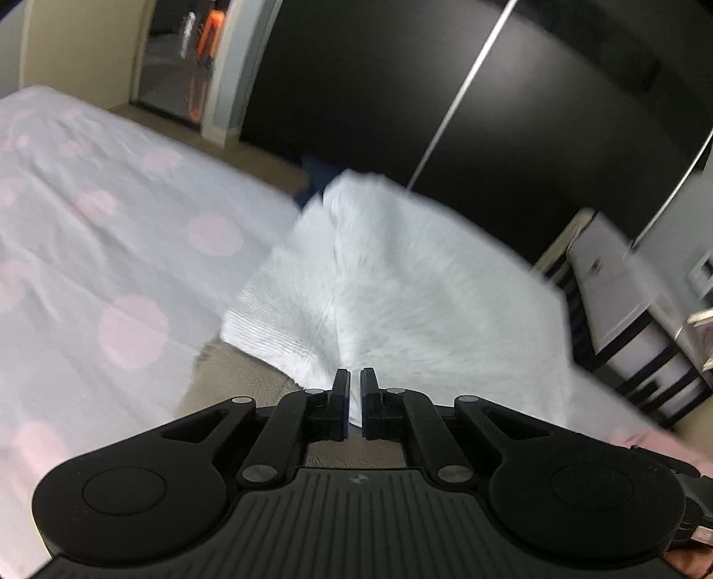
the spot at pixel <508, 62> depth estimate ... 824 mm
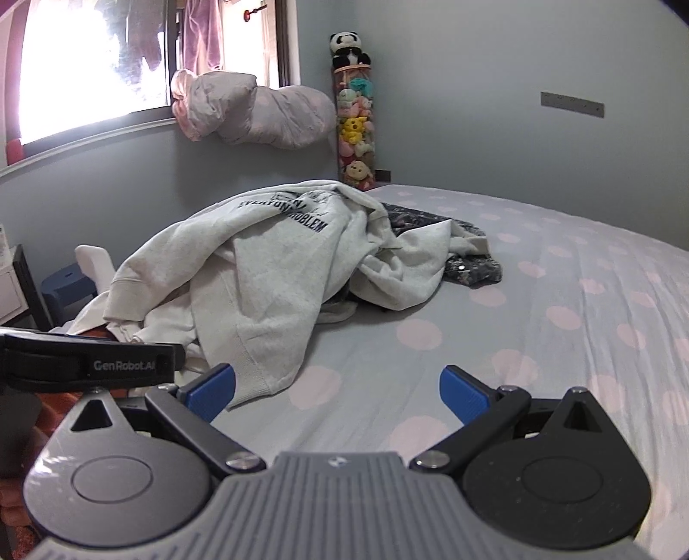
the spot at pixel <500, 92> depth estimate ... 1534 mm
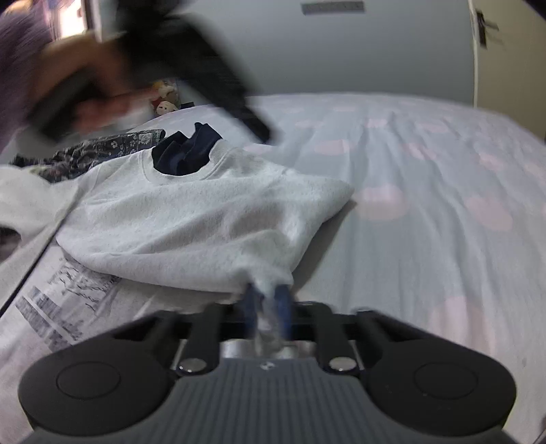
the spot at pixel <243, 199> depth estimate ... 249 mm
